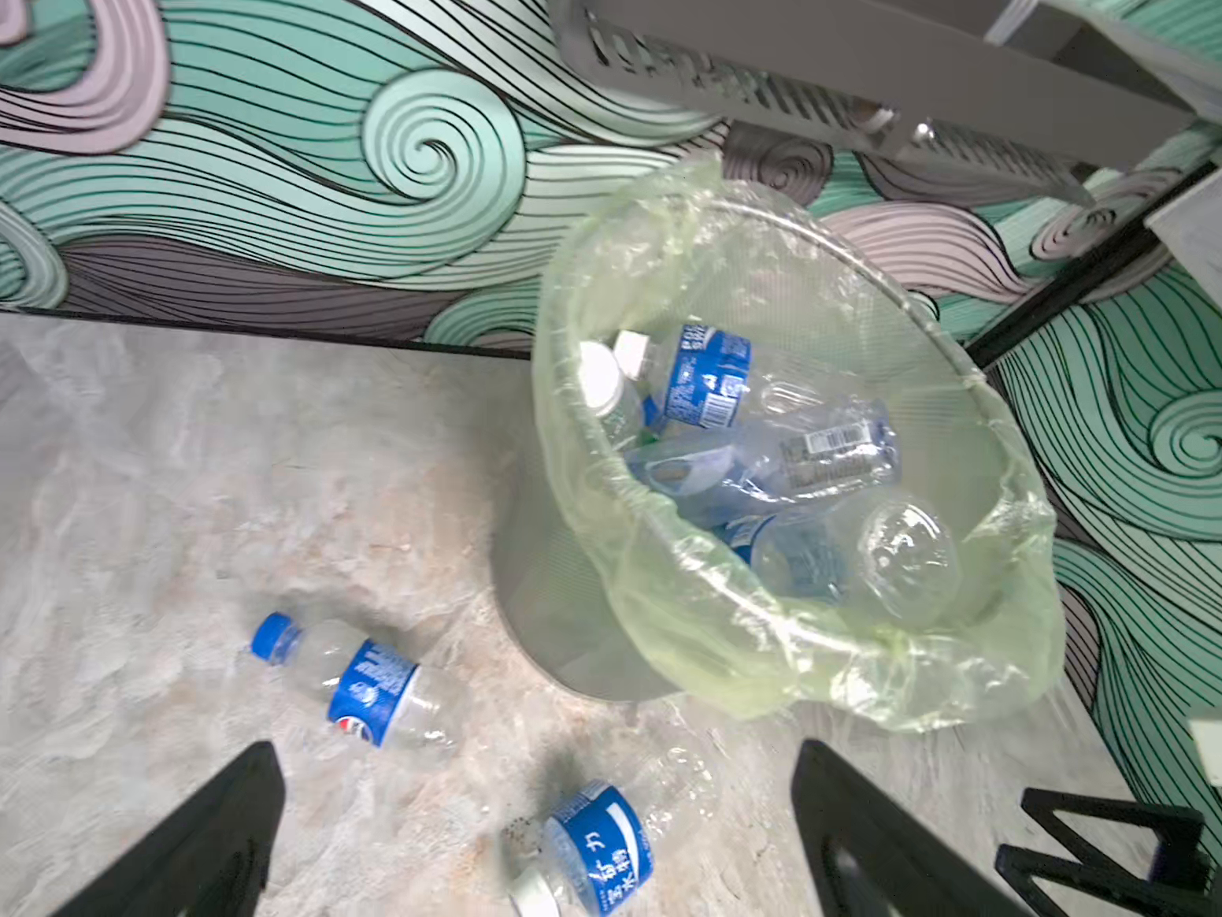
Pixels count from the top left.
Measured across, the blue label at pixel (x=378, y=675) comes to 0.041 m.
